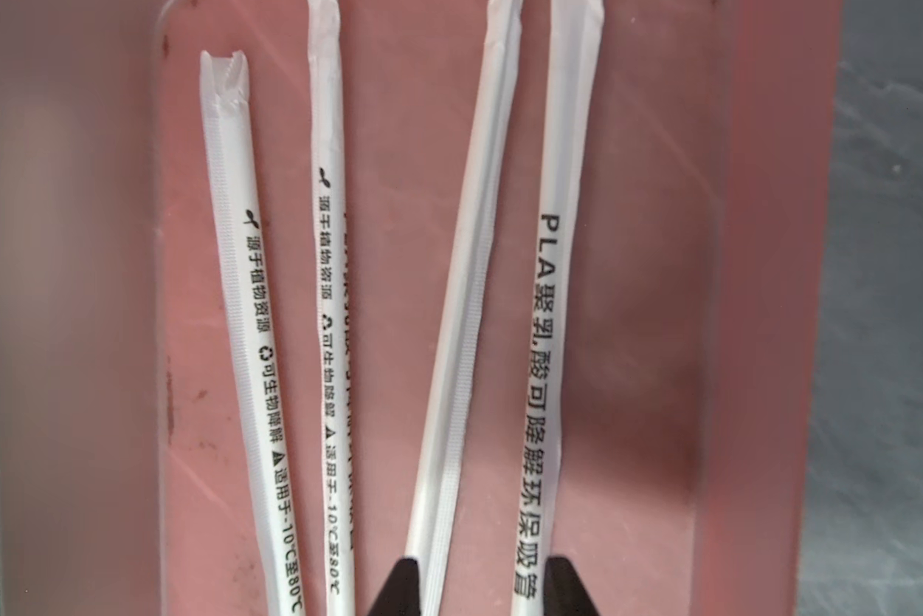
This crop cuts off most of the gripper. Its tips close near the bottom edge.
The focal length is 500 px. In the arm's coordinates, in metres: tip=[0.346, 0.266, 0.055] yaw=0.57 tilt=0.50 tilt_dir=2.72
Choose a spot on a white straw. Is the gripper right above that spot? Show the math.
White straw: at (223, 70)
Spot straight below the gripper: (525, 507)
Gap right in the image: about -0.089 m
Gap up in the image: about 0.112 m
Image right, in the arm's axes = (cos(yaw), sin(yaw)) = (cos(0.57), sin(0.57)) = (0.842, 0.540)
Image up, in the arm's axes = (-sin(yaw), cos(yaw)) = (-0.540, 0.842)
Move = gap right * image right + gap up * image up = -0.089 * (0.842, 0.540) + 0.112 * (-0.540, 0.842) = (-0.135, 0.046) m
Goal = tip + move = (0.346, 0.266) + (-0.135, 0.046) = (0.211, 0.312) m
Distance to move = sqrt((-0.135)^2 + 0.046^2) = 0.143 m
Lined up (within 0.02 m)? 0.143 >= 0.02, so no
